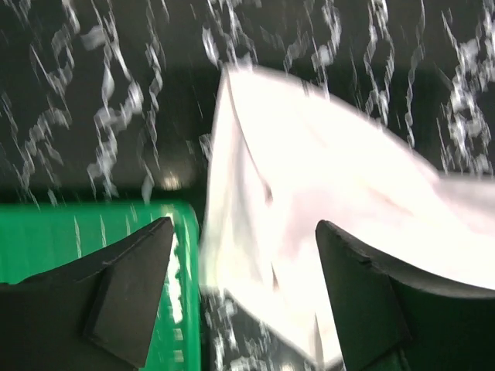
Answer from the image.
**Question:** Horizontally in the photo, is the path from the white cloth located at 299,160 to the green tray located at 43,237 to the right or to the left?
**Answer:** left

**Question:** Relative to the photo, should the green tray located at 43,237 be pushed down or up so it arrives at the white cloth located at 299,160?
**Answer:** up

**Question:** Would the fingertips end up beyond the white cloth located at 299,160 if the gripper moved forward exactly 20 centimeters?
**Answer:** yep

